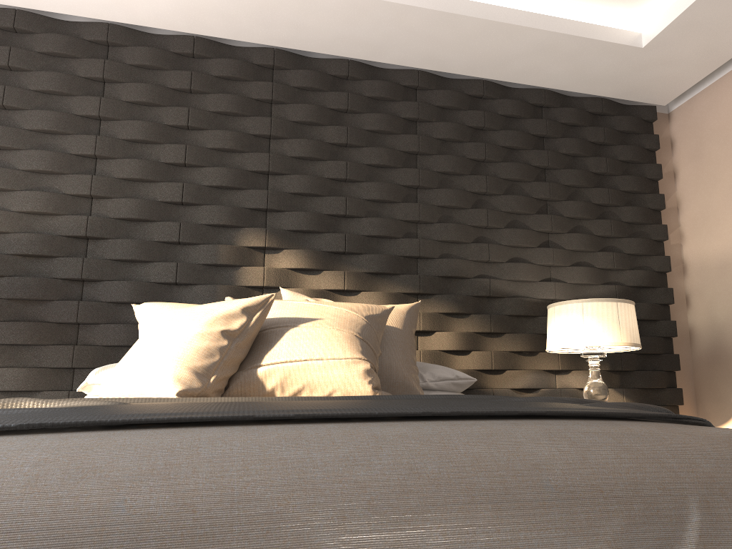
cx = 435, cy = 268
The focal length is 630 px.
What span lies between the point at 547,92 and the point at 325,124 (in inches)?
54.7

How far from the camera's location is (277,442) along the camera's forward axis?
1.04 meters

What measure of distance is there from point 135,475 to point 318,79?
2.82 m

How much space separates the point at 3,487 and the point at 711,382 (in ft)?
11.8

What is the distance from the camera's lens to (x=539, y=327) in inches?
138

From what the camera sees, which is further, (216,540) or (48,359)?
(48,359)

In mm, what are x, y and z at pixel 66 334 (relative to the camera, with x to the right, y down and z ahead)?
(-1653, 299, 2821)

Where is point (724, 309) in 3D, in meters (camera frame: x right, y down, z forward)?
(1.66, 0.24, 3.61)

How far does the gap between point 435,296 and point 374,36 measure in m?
1.40

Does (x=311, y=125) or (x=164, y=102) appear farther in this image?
(x=311, y=125)

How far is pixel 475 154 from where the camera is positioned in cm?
360

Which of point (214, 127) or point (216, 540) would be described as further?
point (214, 127)

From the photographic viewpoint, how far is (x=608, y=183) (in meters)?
3.88

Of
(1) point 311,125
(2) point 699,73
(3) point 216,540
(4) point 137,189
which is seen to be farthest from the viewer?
(2) point 699,73

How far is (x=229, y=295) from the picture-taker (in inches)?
119

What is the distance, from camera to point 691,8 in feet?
10.1

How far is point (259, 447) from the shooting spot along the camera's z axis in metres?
1.02

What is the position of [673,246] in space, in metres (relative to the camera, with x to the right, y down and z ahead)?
(1.51, -0.14, 3.99)

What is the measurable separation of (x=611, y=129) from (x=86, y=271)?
3.03m

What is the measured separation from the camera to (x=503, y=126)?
3718 mm

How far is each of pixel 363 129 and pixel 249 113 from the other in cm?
60

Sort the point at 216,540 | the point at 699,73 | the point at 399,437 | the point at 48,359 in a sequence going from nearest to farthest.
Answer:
the point at 216,540 < the point at 399,437 < the point at 48,359 < the point at 699,73

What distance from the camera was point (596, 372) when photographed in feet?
10.1
